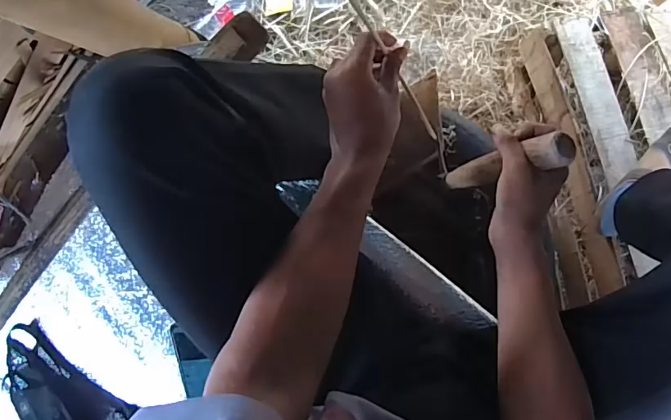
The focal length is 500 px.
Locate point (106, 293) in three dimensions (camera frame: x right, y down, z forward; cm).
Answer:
(-33.7, 12.7, 68.0)

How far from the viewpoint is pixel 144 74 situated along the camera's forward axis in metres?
0.298

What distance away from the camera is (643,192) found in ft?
2.059

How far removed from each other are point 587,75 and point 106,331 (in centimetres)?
90.7

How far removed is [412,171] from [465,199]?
106mm

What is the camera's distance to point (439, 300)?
594 mm

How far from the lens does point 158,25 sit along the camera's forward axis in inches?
23.05

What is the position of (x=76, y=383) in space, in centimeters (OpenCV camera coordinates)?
(-40.9, 27.9, 68.5)

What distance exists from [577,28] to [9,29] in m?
0.911

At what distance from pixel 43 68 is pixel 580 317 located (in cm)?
69.1

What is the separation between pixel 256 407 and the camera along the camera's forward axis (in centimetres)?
29.7

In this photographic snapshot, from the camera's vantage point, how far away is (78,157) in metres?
0.311

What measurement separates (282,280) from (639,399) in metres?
0.336

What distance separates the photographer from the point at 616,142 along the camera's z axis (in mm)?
782

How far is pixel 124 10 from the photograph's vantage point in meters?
0.515

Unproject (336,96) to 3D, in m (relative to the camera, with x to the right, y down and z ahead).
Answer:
(0.000, -0.101, 0.441)

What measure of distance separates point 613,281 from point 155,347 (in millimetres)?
740

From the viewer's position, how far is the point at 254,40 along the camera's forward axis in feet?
2.103
